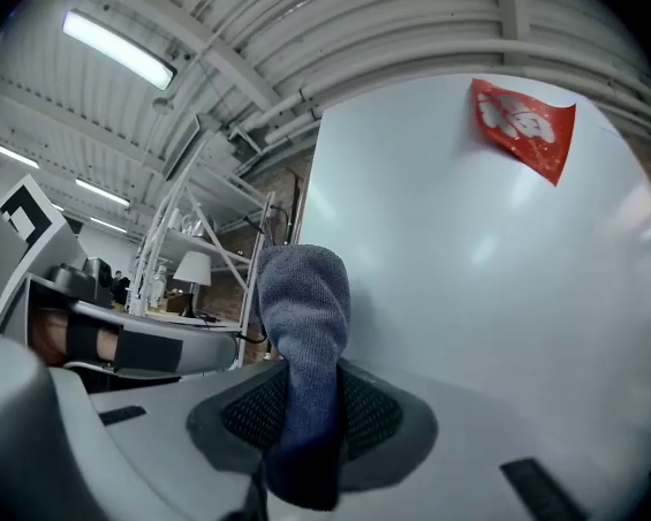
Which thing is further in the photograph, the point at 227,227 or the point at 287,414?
the point at 227,227

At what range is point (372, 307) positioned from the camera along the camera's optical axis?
13.3 cm

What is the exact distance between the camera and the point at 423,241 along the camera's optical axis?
13.0cm

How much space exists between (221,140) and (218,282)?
1335 mm

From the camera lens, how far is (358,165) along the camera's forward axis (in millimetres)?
188

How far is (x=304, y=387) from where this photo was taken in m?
0.075

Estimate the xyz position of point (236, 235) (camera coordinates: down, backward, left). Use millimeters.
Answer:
(-235, -1481, 803)

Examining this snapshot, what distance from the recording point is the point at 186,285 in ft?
4.933

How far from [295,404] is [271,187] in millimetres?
1627

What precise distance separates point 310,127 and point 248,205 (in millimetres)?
746

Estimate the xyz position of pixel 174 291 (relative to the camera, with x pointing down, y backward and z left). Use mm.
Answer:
(177, -872, 947)

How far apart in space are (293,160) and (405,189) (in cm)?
155.0

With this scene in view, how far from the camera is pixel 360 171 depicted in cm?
18.4

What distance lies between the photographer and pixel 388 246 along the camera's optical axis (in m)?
0.143

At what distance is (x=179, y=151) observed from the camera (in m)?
1.395

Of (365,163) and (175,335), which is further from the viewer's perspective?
(365,163)
